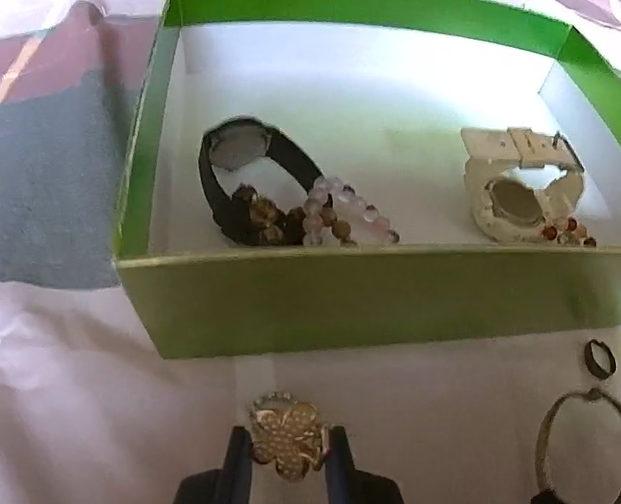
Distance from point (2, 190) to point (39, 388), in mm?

129 millimetres

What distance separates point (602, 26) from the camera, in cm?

48.7 centimetres

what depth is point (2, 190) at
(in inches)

8.5 inches

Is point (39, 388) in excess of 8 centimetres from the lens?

yep

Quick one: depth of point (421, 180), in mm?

245 millimetres

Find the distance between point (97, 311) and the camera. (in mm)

181 millimetres

